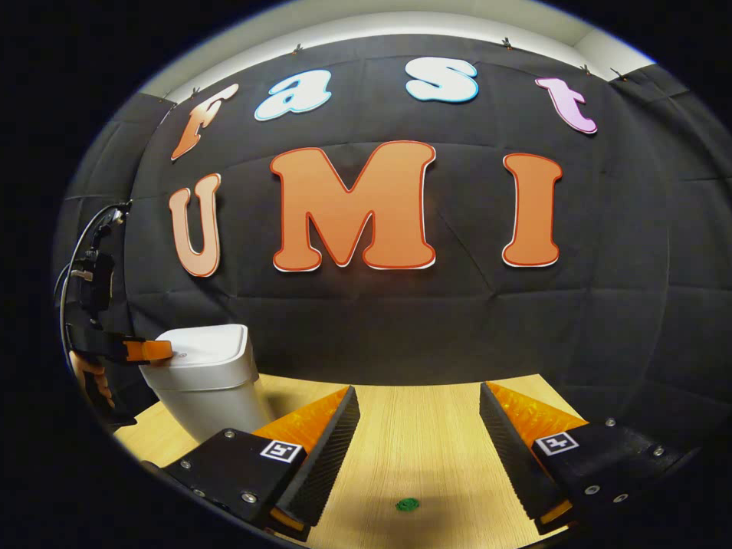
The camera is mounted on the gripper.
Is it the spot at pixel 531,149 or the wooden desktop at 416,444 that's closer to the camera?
The closer one is the wooden desktop at 416,444.
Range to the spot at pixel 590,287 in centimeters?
The spot at pixel 590,287 sits about 46.2 centimetres away.
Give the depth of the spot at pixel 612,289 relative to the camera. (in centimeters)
It's about 44.4 centimetres away.
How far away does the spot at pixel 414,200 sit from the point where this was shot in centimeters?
The depth is 50.0 centimetres.
